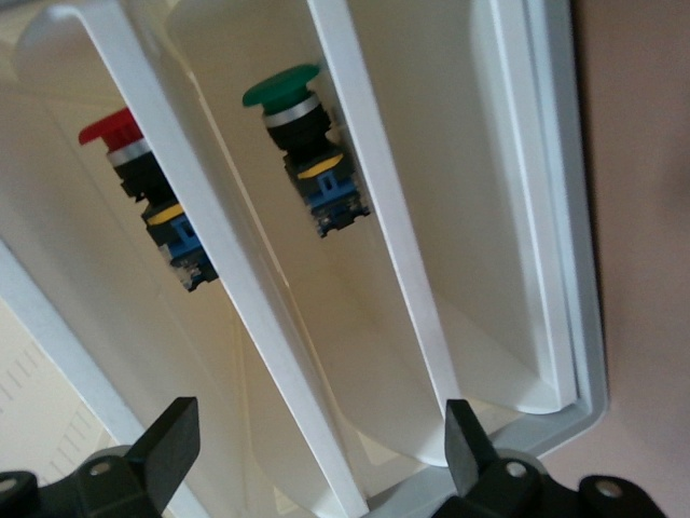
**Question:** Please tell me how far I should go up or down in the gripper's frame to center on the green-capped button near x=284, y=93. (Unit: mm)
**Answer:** It's 135 mm up in the gripper's frame.

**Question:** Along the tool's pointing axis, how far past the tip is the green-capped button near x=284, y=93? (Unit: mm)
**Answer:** 31 mm forward.

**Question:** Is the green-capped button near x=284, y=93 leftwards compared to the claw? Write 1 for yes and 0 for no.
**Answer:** 1

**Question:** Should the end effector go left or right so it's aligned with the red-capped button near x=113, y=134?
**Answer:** Left for the red-capped button near x=113, y=134.

